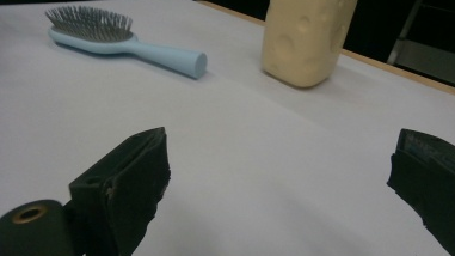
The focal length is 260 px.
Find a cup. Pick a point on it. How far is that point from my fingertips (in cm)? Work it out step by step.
Where the fingertips would meet: pixel (273, 141), depth ≈ 11.2 cm
Cup: pixel (307, 34), depth ≈ 28.2 cm
Ahead = object depth − fingertip depth = 28.2 − 11.2 = 17.0 cm
Right of the fingertips ≈ 5.1 cm
Down from the fingertips ≈ -10.7 cm
Straight-line distance = √(ahead² + right² + down²) = √(17.0² + 5.1² + (-10.7)²) = 20.7 cm
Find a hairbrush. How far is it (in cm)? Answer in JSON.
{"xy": [120, 38], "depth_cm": 33.0}
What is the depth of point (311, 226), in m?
0.172
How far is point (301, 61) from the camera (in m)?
0.302
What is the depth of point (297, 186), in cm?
19.9
